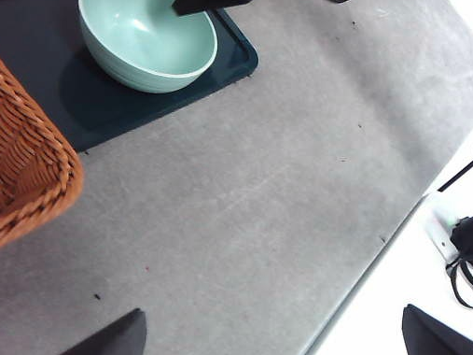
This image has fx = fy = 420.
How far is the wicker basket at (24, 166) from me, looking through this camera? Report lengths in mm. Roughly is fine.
296 millimeters
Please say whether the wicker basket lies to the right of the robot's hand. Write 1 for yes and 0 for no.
0
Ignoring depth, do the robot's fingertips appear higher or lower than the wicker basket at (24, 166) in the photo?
lower
